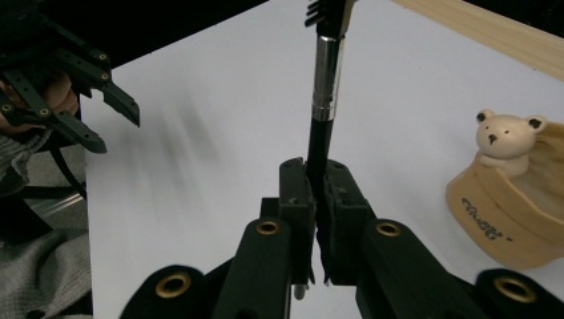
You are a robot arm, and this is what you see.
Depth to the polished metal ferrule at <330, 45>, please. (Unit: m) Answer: Approximately 0.069 m
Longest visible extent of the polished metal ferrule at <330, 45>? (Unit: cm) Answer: Approximately 2.2 cm
